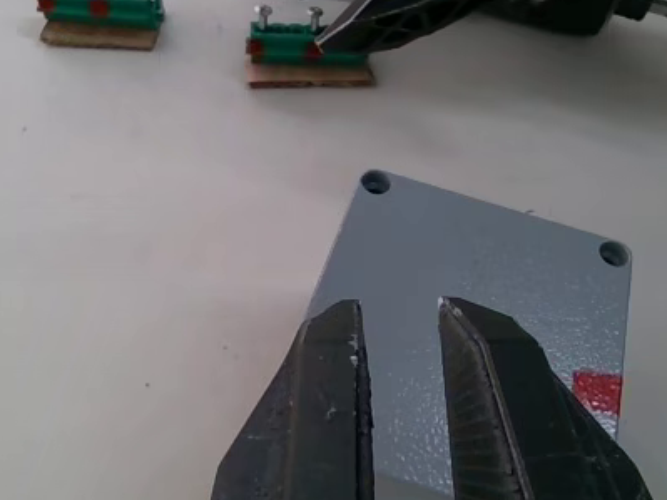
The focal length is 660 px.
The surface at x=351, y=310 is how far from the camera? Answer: 3.6 inches.
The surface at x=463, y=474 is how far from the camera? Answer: 3.2 inches.
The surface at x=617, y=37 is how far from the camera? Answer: 12.0 inches.
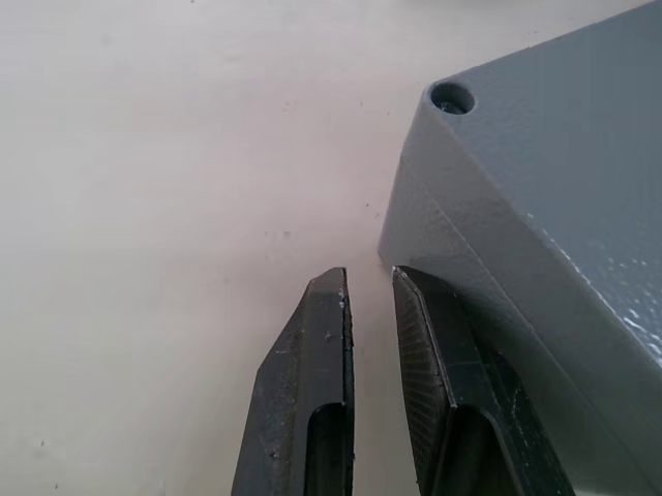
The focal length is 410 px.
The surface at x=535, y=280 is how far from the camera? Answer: 2.4 inches.
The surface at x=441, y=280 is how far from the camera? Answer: 3.2 inches.
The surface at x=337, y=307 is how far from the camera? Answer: 3.0 inches.
